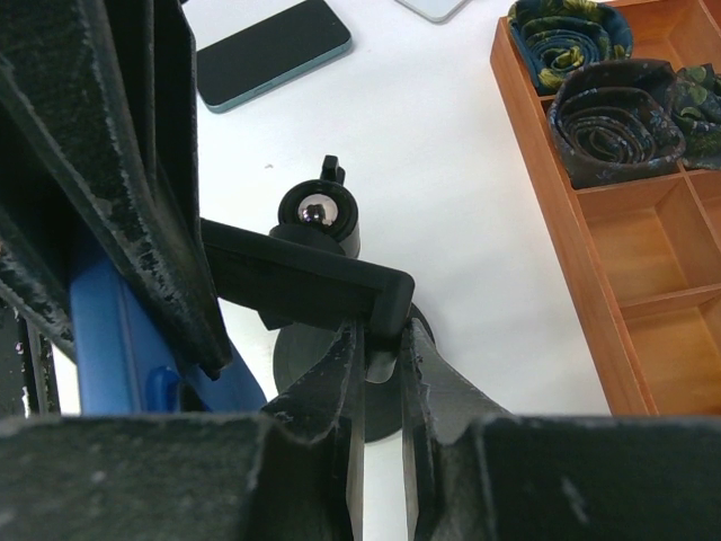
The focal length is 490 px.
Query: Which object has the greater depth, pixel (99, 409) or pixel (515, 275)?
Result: pixel (515, 275)
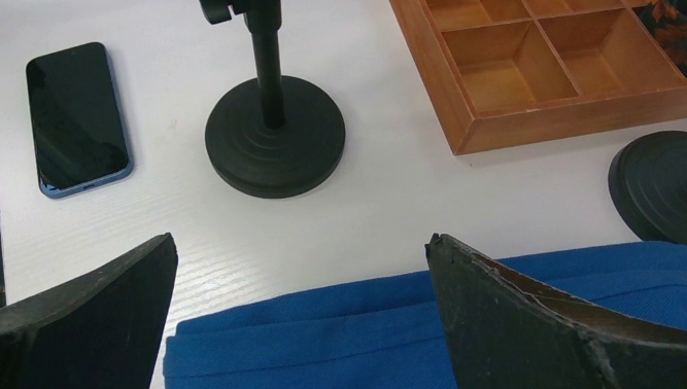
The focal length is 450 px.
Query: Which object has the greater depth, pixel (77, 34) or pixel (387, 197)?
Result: pixel (77, 34)
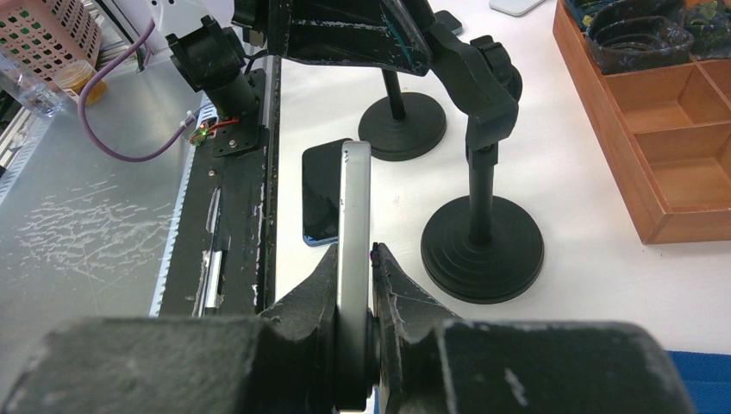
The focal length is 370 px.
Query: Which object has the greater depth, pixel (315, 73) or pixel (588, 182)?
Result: pixel (315, 73)
